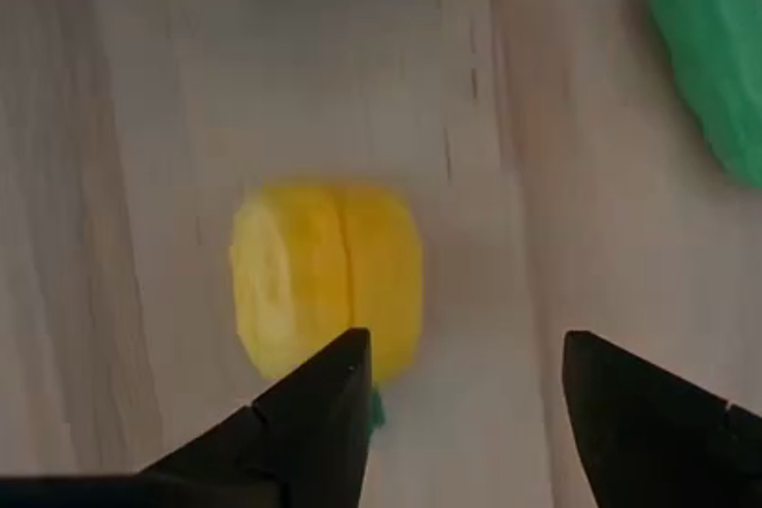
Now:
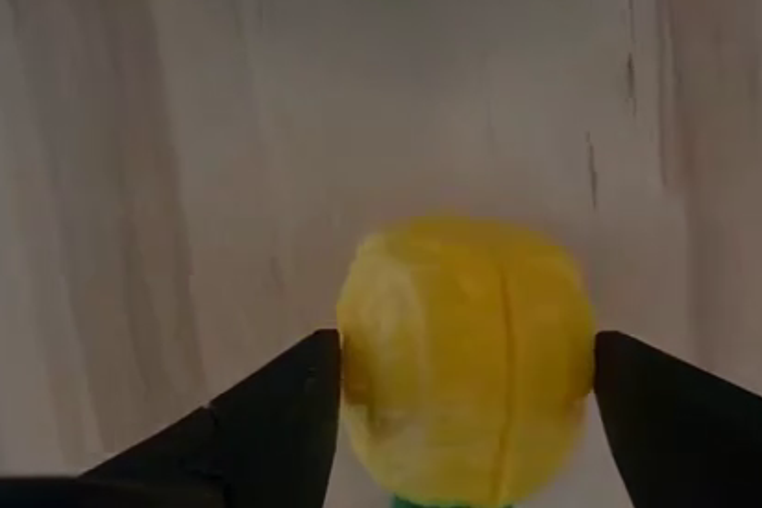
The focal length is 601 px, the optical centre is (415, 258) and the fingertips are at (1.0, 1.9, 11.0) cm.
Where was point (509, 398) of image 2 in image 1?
[352, 307]
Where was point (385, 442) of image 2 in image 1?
[268, 351]
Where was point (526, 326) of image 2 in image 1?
[362, 253]
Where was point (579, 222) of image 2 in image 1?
[441, 196]
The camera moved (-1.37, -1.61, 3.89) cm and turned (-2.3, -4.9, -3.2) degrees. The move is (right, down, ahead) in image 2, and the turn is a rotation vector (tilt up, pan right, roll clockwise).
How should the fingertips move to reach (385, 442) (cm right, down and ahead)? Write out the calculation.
In image 1: (268, 351)
Lens distortion: small
With the camera's turn undone = (268, 351) rotated by (2.3, 4.9, 3.2) degrees = (318, 318)
Parallax in y = 318 - 442 = -124 px
Pixels from centre = 318 - 258 = 60 px
Depth = (focal length * move down - pixels from centre * move ahead) / parallax = (601 * (-1.61) - 60 * 3.89) / (-124) = (-967.61 - 233.4) / (-124) = -1201.01 / (-124) = 9.7 cm
Right of the camera = (x - centre x) * depth / focal length = (385 - 415) * 9.7 / 601 = -0.5 cm
Down from the camera = (y - centre y) * depth / focal length = (442 - 258) * 9.7 / 601 = 3.0 cm
Offset = (right, down, depth) - fingertips = (-0.5, 3.0, 9.7) - (1.0, 1.9, 11.0) = (-1.5, 1.1, -1.3) cm
Is that point where the fingertips would close? yes
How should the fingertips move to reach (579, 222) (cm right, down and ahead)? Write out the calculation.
In image 1: (441, 196)
Lens distortion: small
With the camera's turn undone = (441, 196) rotated by (2.3, 4.9, 3.2) degrees = (497, 174)
Parallax in x = 497 - 579 = -82 px
Pixels from centre = 497 - 415 = 82 px
Depth = (focal length * move right - pixels from centre * move ahead) / parallax = (601 * (-1.37) - 82 * 3.89) / (-82) = (-823.37 - 318.98) / (-82) = -1142.35 / (-82) = 13.9 cm
Right of the camera = (x - centre x) * depth / focal length = (579 - 415) * 13.9 / 601 = 3.8 cm
Down from the camera = (y - centre y) * depth / focal length = (222 - 258) * 13.9 / 601 = -0.8 cm
Offset = (right, down, depth) - fingertips = (3.8, -0.8, 13.9) - (1.0, 1.9, 11.0) = (2.8, -2.7, 2.9) cm
Is that point where the fingertips would close? no
